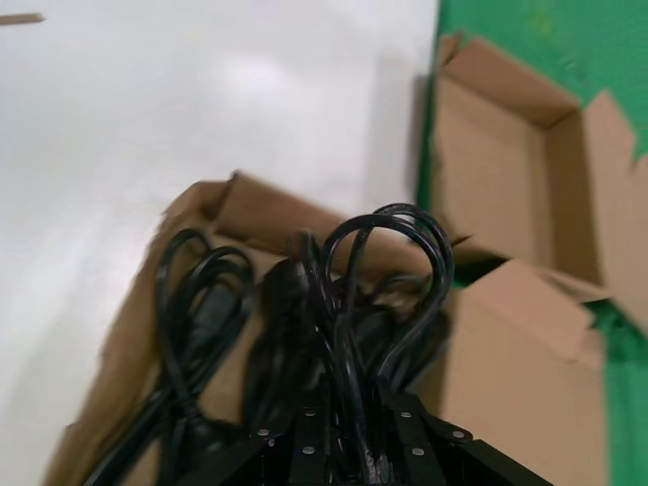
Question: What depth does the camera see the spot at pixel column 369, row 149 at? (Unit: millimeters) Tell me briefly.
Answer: Estimated at 393 mm.

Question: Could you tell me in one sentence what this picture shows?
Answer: A black gripper holds a looped black cable over a cardboard box of similar cables, with an open cardboard box nearby and white and green surfaces beneath.

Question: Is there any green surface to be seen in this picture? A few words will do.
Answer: Yes, on the right side.

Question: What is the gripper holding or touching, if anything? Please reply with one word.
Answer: Cable

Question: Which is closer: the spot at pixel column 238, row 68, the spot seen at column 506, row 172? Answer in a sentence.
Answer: The spot at pixel column 238, row 68 is the nearer one.

